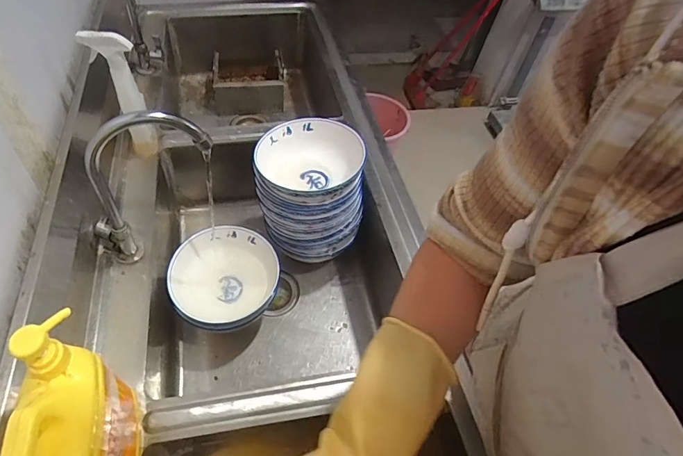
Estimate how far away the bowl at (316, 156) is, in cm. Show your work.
Opposite edges: (252, 161), (365, 161)
Actual size ~ 20.6 cm
Size in pixels = 365 - 252 = 113 px
Focal length ~ 420 px
Depth = focal length * actual size / size in pixels = 420 * 20.6 / 113 = 76.6 cm
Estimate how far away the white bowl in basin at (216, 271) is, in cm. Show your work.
Opposite edges: (165, 277), (279, 277)
Actual size ~ 21.2 cm
Size in pixels = 279 - 165 = 114 px
Depth = focal length * actual size / size in pixels = 420 * 21.2 / 114 = 78.1 cm
